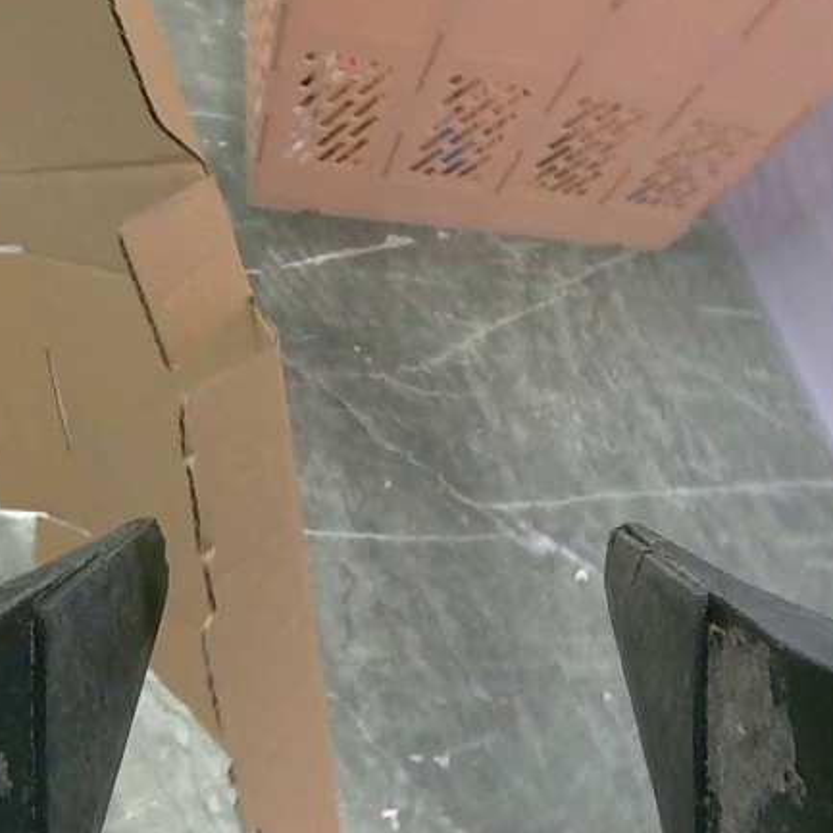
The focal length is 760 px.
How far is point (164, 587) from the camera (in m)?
0.150
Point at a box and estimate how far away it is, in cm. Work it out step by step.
Pixel: (581, 114)
Edge pixels: (249, 118), (799, 118)
Apparent span = 799 − 249 = 550 px
True span ≈ 33.8 cm
Depth = focal length × true span / apparent span = 760 × 33.8 / 550 = 46.7 cm
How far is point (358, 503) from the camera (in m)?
0.466
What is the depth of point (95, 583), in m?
0.118
